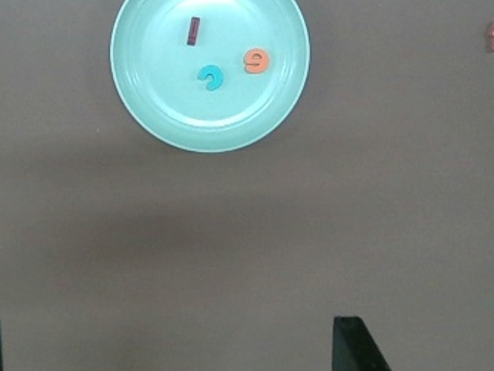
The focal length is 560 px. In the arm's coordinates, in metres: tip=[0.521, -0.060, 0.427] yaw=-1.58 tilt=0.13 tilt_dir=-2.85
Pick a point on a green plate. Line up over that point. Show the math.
Green plate: pixel (157, 89)
Spot straight below the gripper: (178, 91)
Gap right in the image ~ -0.021 m
Gap up in the image ~ 0.003 m
Image right, in the arm's axes = (cos(yaw), sin(yaw)) = (cos(-1.58), sin(-1.58)) = (-0.009, -1.000)
Image up, in the arm's axes = (-sin(yaw), cos(yaw)) = (1.000, -0.009)
Move = gap right * image right + gap up * image up = -0.021 * (-0.009, -1.000) + 0.003 * (1.000, -0.009) = (0.003, 0.021) m
New position = tip + move = (0.521, -0.060) + (0.003, 0.021) = (0.524, -0.039) m
Length of the move = sqrt(0.003**2 + 0.021**2) = 0.021 m
Already lined up (within 0.02 m)? 0.021 >= 0.02, so no
